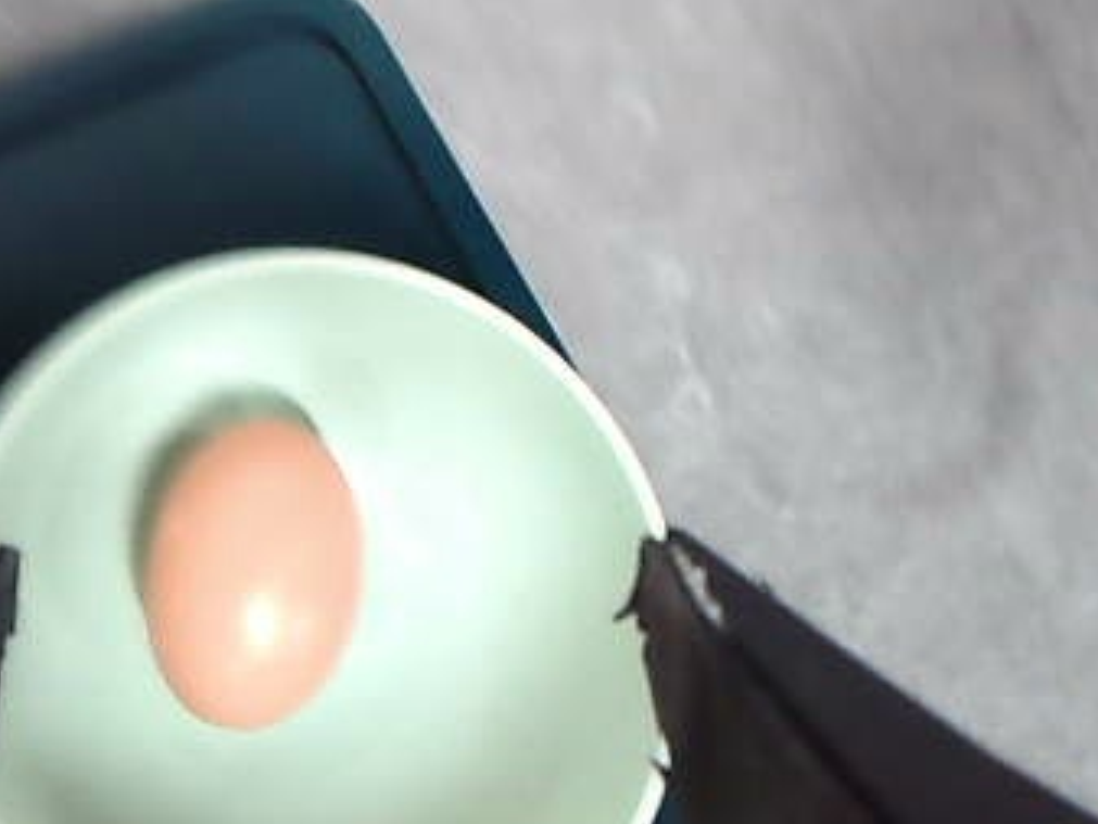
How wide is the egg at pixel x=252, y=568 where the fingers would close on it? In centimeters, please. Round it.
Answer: I'd say 5 centimeters.
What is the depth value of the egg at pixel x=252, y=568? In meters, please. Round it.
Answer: Roughly 0.30 meters from the viewpoint.
